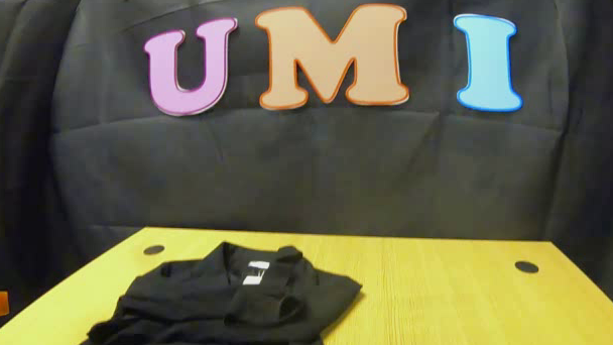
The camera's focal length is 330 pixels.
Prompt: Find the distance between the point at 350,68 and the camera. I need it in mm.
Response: 775 millimetres

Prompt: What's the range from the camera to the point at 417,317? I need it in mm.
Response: 379 millimetres

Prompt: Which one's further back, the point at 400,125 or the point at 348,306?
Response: The point at 400,125

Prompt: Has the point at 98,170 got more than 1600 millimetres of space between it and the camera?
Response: No

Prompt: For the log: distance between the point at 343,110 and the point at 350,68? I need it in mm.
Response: 123 millimetres

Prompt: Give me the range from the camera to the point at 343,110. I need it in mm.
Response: 790 millimetres

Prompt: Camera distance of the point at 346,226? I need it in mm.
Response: 834 millimetres

